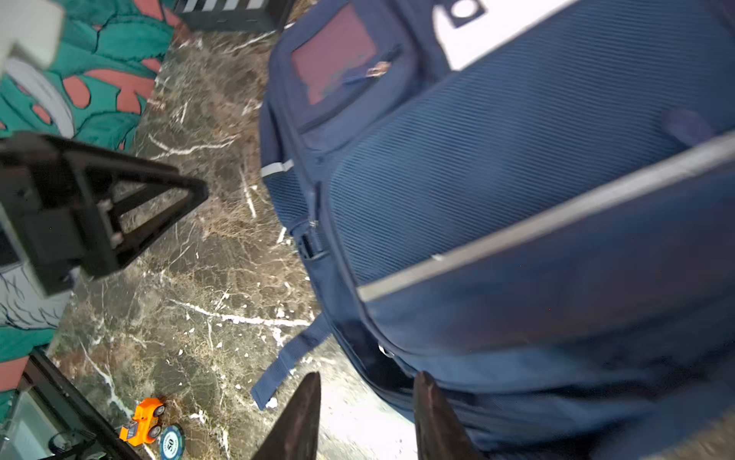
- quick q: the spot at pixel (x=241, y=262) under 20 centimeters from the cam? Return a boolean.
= false
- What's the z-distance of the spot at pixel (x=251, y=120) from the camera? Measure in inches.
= 15.5
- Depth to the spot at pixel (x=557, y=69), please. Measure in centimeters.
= 15.1
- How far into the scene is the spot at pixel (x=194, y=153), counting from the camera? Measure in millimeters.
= 430
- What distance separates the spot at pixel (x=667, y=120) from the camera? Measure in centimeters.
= 13.0
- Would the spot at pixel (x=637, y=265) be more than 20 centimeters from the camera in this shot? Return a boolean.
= false
